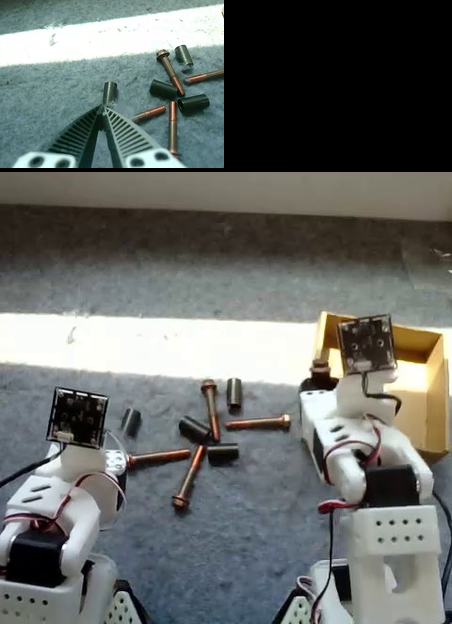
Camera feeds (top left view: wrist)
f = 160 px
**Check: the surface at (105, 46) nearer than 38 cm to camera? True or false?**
true

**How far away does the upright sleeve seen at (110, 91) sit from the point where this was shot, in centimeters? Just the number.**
21.5

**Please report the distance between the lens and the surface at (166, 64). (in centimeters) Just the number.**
23.5

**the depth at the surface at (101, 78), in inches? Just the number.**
9.5

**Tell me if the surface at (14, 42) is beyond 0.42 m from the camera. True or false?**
false

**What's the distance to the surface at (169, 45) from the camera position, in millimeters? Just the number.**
260

